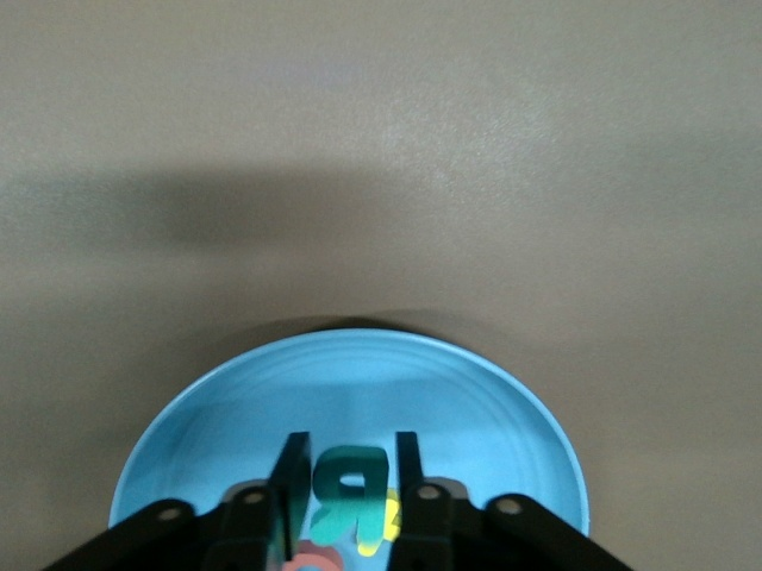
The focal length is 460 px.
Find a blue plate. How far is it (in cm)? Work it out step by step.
Location: (353, 387)
Edge pixels: (150, 425), (563, 433)
Apparent size = √((563 - 150)² + (433 - 425)²) = 413 px
Actual size ≈ 15.9 cm
Distance = focal length · actual size / apparent size = 460 · 15.9 / 413 = 17.7 cm
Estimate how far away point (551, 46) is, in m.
0.176
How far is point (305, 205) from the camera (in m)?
0.182
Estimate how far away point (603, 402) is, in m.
0.211
